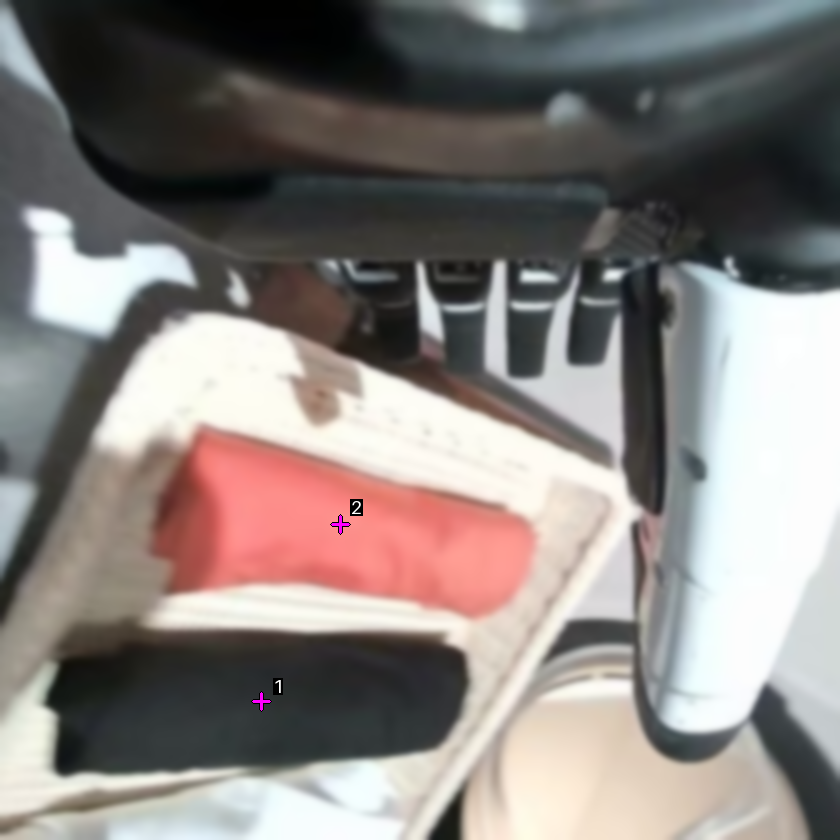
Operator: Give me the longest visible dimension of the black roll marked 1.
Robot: 9.1 inches
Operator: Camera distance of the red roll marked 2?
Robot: 11.5 inches
